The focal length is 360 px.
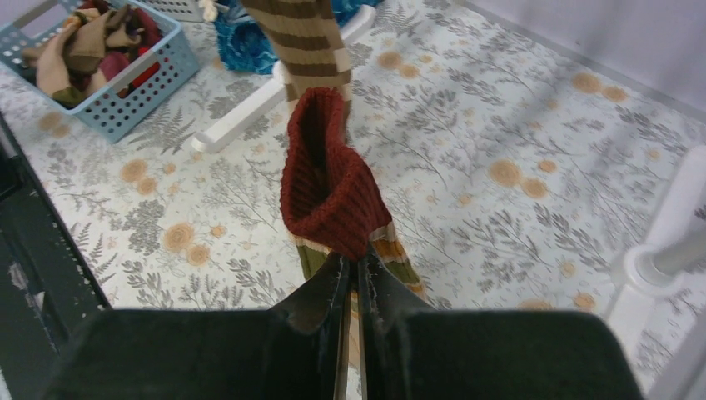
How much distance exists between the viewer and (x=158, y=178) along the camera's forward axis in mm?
518

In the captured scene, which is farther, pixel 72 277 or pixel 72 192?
pixel 72 192

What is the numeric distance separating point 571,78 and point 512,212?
9.74 inches

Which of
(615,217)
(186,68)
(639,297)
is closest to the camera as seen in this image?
(639,297)

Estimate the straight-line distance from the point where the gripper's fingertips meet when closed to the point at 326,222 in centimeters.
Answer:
4.9

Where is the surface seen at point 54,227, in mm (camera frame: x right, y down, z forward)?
(-421, 32, 496)

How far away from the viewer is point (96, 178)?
0.530m

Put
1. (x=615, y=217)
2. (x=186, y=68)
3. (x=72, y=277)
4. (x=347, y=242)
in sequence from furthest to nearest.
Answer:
(x=186, y=68), (x=72, y=277), (x=615, y=217), (x=347, y=242)

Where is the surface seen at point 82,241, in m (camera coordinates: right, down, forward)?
(-0.372, 0.050, 0.483)

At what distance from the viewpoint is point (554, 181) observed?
45.1 cm

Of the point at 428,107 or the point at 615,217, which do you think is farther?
the point at 428,107

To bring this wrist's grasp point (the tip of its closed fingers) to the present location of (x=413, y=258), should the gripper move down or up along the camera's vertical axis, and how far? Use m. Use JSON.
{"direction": "down", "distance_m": 0.046}

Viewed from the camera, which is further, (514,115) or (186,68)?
(186,68)

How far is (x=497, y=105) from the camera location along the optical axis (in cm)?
51.6

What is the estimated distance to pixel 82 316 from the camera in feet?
1.420

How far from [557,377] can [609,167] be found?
52.3 cm

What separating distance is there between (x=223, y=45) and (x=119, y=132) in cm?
21.3

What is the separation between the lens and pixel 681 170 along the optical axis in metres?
0.424

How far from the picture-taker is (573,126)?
1.596ft

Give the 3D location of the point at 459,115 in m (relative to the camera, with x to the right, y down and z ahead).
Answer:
(0.148, -0.127, 0.515)

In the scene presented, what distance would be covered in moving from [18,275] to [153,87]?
0.316 metres

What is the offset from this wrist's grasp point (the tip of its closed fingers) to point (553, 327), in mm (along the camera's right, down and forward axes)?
(19, -7, -116)

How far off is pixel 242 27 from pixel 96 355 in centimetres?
64.5

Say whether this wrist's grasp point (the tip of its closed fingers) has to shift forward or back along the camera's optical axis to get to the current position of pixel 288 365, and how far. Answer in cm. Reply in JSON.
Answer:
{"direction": "back", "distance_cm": 11.4}

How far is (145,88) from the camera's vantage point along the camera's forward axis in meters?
0.549

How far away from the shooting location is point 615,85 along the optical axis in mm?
511

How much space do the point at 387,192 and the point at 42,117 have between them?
602mm
